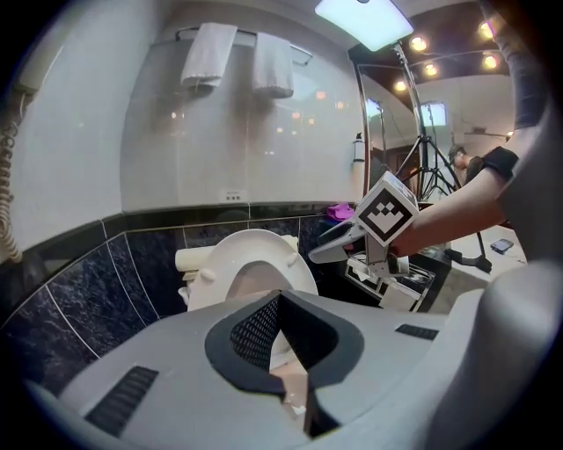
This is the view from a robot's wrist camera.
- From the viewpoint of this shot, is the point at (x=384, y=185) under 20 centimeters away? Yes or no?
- Yes
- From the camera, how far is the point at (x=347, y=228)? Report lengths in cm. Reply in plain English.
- The range from the camera to the point at (x=347, y=228) is 24.9 centimeters.
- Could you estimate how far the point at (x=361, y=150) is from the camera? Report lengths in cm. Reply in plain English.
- In camera coordinates, the point at (x=361, y=150) has a depth of 59.5 centimeters.
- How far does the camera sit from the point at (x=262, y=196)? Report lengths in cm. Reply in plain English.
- The point at (x=262, y=196) is at a depth of 49.7 centimeters.
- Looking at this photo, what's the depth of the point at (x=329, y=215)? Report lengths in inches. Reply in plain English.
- The estimated depth of the point at (x=329, y=215) from the camera is 24.7 inches.
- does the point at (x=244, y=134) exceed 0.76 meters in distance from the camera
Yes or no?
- No
